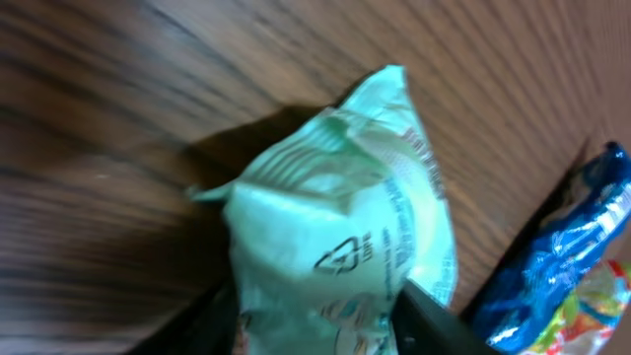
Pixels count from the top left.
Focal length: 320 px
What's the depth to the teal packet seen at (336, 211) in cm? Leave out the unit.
7.4
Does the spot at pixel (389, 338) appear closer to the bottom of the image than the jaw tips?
yes
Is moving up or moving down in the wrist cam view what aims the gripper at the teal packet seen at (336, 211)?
up
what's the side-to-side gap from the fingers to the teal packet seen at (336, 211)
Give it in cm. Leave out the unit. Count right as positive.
+0.6
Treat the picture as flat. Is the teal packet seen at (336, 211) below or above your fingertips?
above
